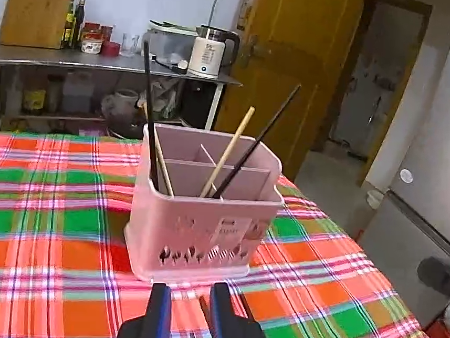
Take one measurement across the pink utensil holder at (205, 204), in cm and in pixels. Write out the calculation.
True size ≈ 17.6 cm
Opposite edges: (195, 281), (215, 131)
Size in pixels = sqrt((215 - 195)^2 + (281 - 131)^2) = 151 px
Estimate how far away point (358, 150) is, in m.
3.707
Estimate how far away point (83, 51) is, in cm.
136.1
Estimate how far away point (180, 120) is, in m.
1.818
